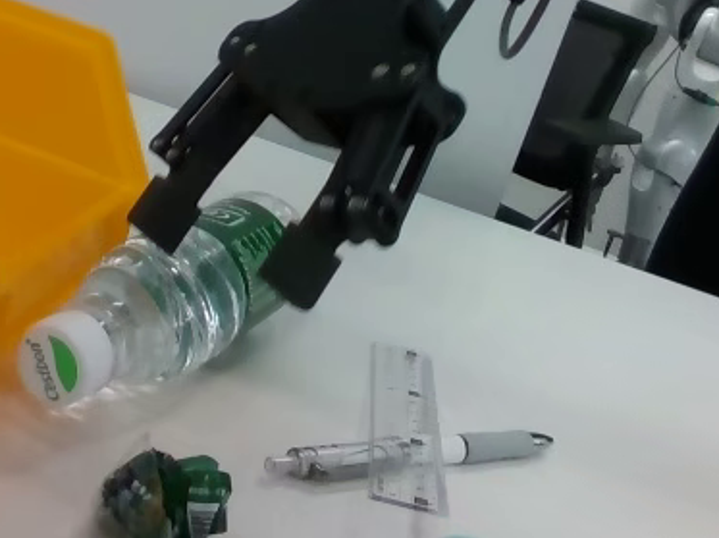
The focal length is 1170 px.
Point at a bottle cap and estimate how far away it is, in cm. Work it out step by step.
Location: (68, 348)
Endpoints: (21, 380), (106, 337)
Size in the image = sqrt((106 - 21)^2 + (380 - 337)^2) = 95 px
Actual size: about 3.3 cm
Distance = focal length * actual size / size in the image = 1170 * 3.3 / 95 = 40.6 cm
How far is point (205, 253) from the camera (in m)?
0.485
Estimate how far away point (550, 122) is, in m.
1.758
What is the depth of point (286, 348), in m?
0.546
